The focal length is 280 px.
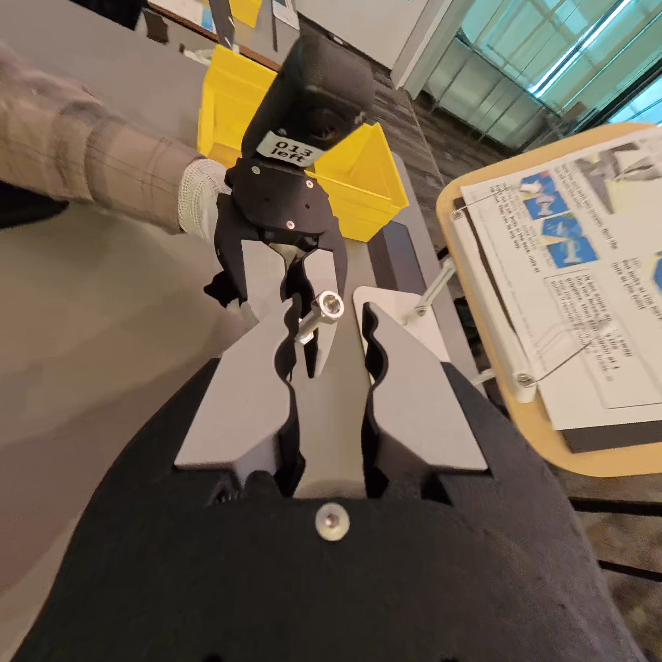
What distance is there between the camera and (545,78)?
436.3 centimetres

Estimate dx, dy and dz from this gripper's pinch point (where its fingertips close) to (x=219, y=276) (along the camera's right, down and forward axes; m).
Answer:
(-0.077, -0.022, 0.037)

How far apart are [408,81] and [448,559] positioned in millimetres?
5873

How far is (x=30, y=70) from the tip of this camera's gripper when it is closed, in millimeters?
316

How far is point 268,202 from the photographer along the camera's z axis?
18.6 centimetres

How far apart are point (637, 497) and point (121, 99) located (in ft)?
13.36

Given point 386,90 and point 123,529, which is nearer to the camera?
point 123,529

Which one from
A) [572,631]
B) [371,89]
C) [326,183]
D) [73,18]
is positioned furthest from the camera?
[73,18]

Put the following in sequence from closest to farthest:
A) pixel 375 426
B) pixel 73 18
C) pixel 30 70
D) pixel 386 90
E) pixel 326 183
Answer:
pixel 375 426
pixel 30 70
pixel 326 183
pixel 73 18
pixel 386 90

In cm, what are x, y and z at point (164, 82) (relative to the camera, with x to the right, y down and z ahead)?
(-27.3, -40.7, 45.6)

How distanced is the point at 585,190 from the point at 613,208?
0.108ft

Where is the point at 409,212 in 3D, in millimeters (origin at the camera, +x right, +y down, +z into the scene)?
(178, -267, 629)

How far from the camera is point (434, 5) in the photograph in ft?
11.92

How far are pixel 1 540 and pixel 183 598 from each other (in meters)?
0.27

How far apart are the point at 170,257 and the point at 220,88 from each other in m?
0.30

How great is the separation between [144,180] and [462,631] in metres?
0.31

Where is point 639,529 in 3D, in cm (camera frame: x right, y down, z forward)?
(254.3, 163.5, 229.3)

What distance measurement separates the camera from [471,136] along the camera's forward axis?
4.80m

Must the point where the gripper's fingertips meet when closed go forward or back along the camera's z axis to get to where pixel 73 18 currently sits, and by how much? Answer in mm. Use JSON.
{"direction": "forward", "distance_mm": 271}

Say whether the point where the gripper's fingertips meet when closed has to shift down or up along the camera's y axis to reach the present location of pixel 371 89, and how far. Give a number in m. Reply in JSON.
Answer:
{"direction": "up", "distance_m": 0.106}

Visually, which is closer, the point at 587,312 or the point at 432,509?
the point at 432,509

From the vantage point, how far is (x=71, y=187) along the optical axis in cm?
23.9

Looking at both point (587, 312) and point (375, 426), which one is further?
point (587, 312)

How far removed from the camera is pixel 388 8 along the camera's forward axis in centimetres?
373.6

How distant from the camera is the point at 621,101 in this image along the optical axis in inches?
45.64

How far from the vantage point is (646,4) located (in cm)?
371.9

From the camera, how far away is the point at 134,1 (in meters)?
1.47
